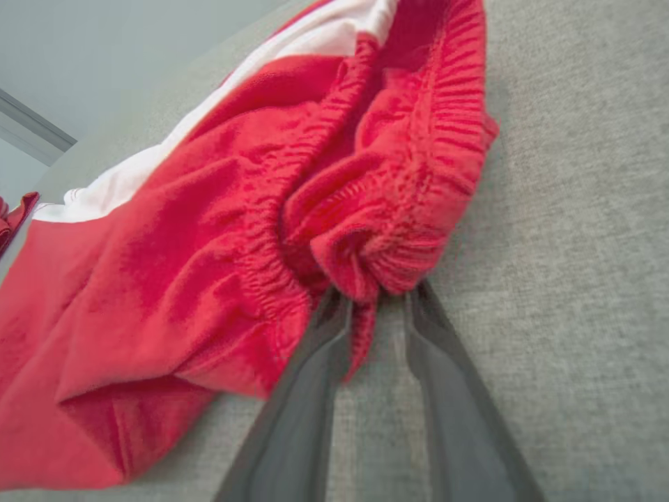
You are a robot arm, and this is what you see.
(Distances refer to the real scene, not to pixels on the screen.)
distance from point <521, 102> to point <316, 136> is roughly 3 in
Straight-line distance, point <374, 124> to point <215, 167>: 2 in.
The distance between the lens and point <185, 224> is 5 in.
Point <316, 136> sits 4 in from the camera.
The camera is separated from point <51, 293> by 6 in.
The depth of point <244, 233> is 4 in.
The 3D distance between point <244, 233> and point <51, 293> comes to 5 in.
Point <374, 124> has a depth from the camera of 4 in.
